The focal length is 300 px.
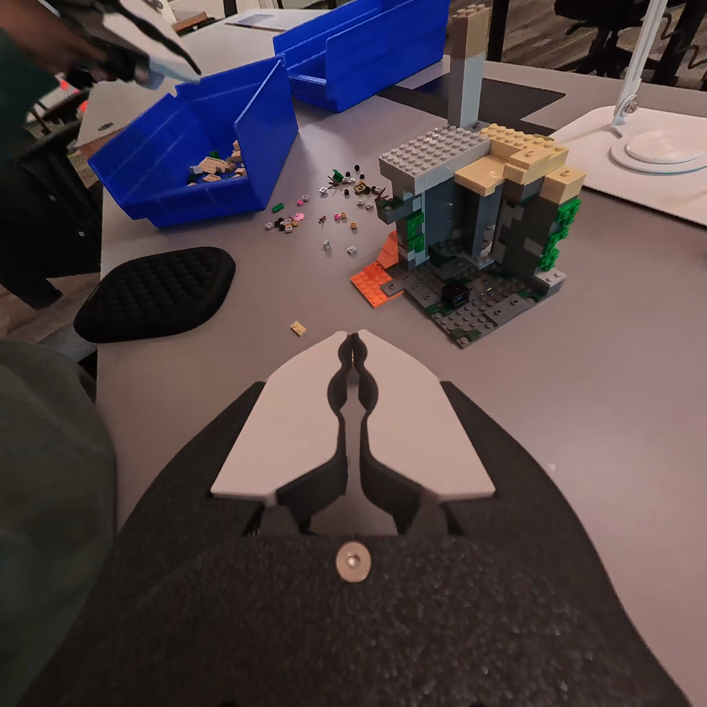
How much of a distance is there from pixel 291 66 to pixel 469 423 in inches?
33.61

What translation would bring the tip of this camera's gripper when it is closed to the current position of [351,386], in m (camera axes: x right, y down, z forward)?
(-0.002, 0.034, 0.088)

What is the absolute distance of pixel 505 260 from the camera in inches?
10.01

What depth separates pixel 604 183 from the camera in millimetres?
294

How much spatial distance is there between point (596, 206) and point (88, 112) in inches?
44.72

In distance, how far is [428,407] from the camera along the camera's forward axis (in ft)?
0.282

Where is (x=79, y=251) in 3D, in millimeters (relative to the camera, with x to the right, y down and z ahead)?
(-976, -362, 1056)

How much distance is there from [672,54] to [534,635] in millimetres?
2247

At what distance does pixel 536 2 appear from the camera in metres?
3.190

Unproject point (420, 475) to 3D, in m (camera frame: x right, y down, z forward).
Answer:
(0.015, 0.028, 0.067)

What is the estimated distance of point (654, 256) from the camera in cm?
24.0

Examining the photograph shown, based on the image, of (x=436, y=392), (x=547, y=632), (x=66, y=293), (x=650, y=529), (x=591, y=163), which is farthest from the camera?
(x=66, y=293)

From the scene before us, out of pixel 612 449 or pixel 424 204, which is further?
pixel 424 204

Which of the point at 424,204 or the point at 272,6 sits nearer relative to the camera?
the point at 424,204

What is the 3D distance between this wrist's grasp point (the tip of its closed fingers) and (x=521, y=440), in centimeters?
12.9

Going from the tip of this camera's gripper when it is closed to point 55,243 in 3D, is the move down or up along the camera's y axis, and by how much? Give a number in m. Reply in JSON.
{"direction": "up", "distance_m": 0.366}

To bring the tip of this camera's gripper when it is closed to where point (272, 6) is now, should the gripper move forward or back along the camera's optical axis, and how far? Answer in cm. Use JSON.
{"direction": "forward", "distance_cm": 485.2}

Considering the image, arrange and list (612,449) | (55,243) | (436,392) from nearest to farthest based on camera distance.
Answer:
1. (436,392)
2. (612,449)
3. (55,243)

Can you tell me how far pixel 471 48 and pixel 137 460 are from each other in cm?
37.9

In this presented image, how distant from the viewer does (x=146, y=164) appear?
453 mm

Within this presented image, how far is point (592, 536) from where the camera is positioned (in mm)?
153

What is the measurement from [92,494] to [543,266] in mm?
371

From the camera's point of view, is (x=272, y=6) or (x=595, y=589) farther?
(x=272, y=6)

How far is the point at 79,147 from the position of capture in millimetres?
594

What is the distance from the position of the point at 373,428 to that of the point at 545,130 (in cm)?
49.1

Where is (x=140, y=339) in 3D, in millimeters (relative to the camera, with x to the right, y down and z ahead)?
(-228, -15, 318)

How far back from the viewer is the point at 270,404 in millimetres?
87
